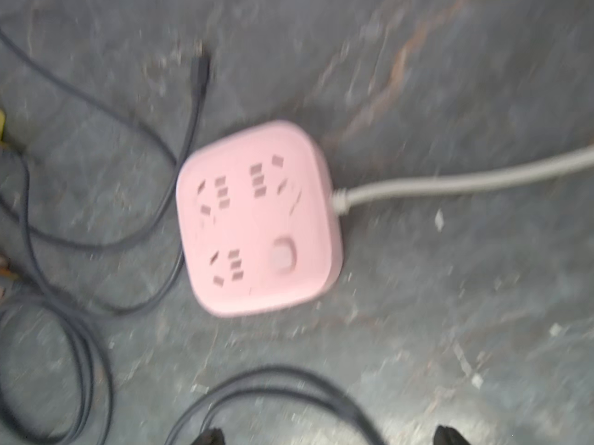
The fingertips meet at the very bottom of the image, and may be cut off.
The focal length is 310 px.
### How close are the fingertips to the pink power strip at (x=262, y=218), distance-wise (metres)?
0.123 m

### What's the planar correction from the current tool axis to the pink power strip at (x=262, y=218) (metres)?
0.041 m left, 0.032 m up

